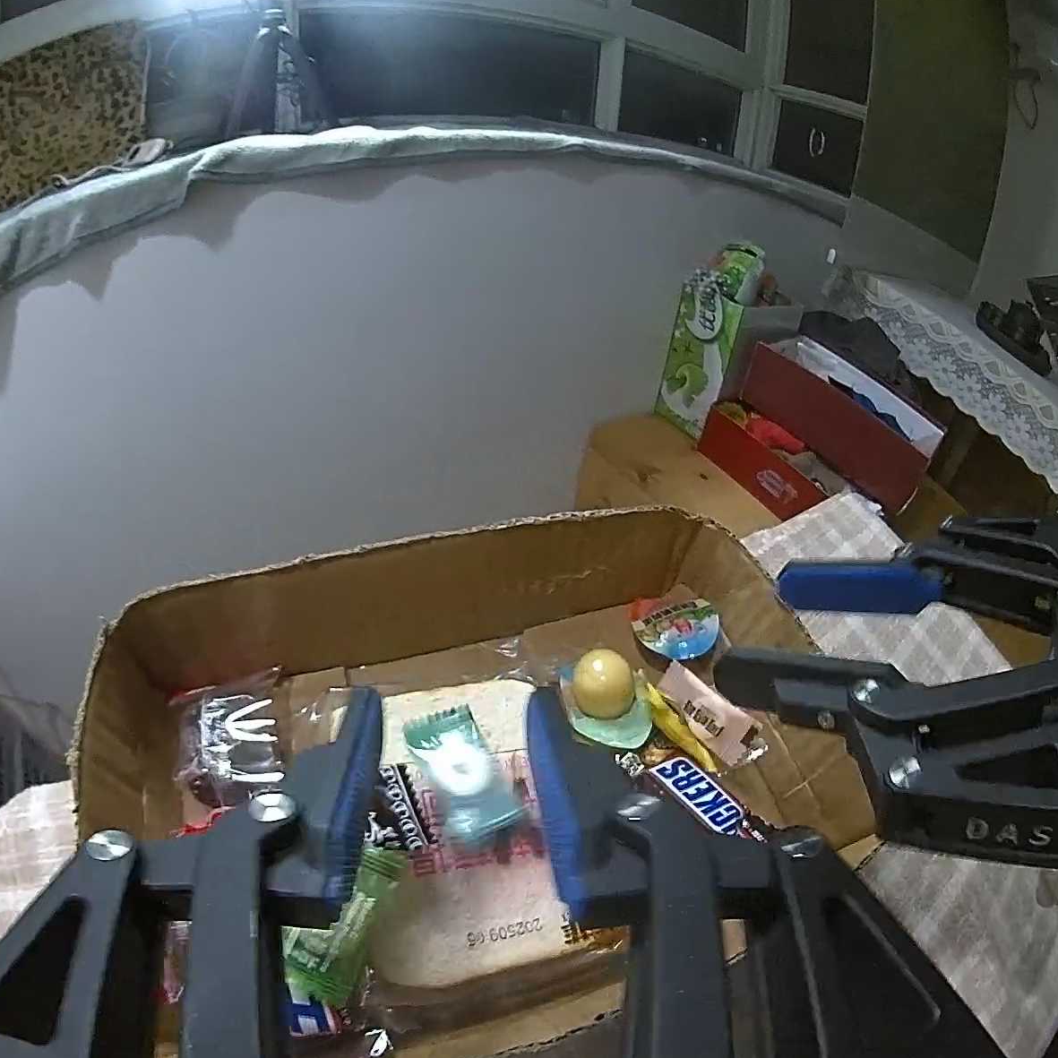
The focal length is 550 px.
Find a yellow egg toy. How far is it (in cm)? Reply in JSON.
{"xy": [601, 683], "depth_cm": 21.0}
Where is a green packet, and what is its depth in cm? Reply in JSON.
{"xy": [322, 958], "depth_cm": 11.3}
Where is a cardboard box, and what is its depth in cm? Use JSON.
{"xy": [556, 581], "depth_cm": 24.1}
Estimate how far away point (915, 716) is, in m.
0.083
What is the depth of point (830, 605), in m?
0.155
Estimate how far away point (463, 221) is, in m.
0.506
